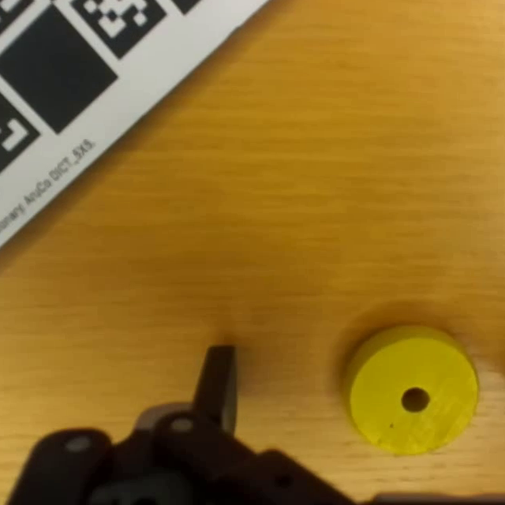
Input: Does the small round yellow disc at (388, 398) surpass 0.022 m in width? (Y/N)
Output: Y.
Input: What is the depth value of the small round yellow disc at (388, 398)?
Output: Its depth is about 0.156 m.
